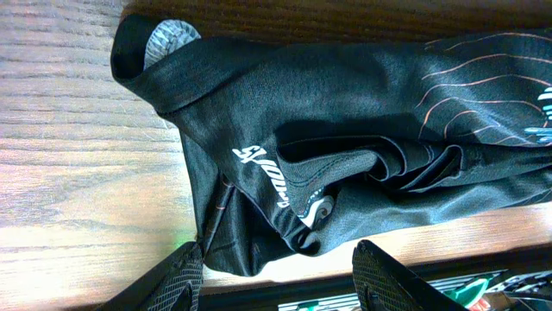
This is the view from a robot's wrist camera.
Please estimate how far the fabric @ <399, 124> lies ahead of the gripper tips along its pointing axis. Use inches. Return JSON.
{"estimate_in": 1.5}

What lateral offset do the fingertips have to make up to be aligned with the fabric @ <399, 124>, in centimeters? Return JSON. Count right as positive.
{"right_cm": 5.0}

